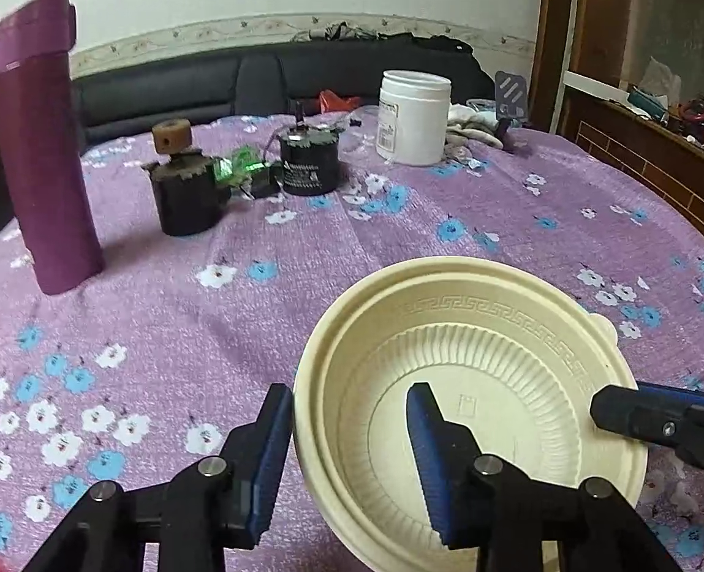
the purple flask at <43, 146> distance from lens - 17.6 cm
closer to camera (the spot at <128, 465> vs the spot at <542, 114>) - The spot at <128, 465>
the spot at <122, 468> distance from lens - 13.8 cm
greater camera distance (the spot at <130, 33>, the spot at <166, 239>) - The spot at <130, 33>
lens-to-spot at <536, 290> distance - 16.5 cm
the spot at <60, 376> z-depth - 17.2 cm
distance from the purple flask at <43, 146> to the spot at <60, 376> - 15.1 cm
